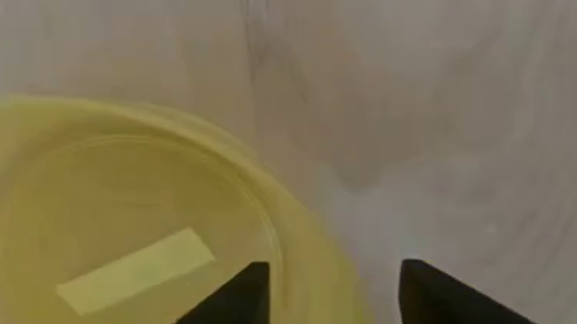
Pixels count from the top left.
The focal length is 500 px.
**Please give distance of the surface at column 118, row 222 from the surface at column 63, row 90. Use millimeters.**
35 mm

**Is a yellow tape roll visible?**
no

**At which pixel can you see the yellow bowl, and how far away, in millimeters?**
column 86, row 269, 129 mm

